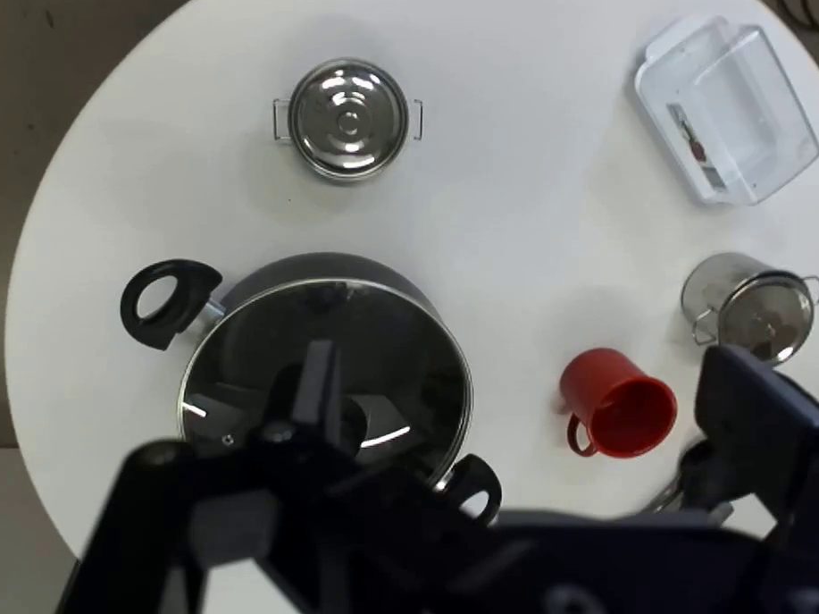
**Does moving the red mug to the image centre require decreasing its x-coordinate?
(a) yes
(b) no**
a

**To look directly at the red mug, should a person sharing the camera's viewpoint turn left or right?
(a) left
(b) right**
b

